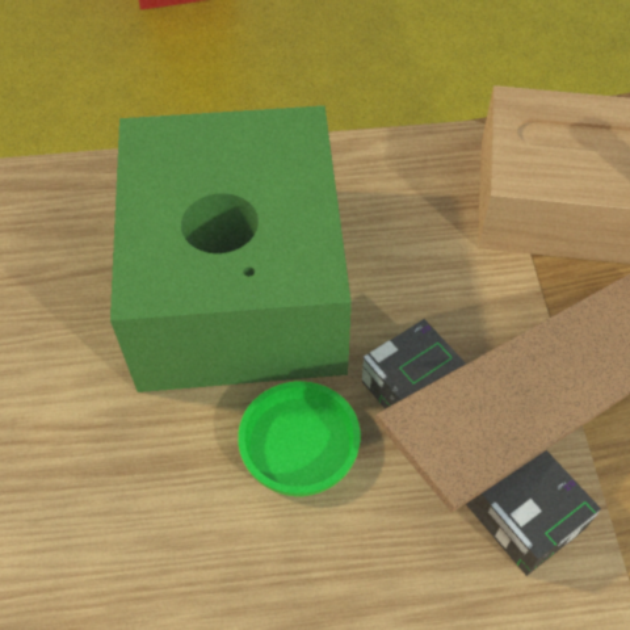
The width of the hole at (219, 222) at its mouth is 41 millimeters.
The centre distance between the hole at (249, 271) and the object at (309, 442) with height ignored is 66 millimeters.
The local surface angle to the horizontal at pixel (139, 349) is 90 deg.
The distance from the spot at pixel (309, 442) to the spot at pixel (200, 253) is 117 millimeters.
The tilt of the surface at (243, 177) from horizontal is 0 deg.
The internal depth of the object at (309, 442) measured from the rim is 10 millimeters.
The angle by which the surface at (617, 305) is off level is 12 deg.
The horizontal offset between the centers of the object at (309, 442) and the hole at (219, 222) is 102 millimeters.
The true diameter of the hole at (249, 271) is 6 millimeters.
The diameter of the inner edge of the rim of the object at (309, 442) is 58 millimeters.
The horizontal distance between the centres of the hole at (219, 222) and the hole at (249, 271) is 36 millimeters.
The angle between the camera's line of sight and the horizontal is 57 deg.
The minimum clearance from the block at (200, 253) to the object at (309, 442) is 8 millimeters.
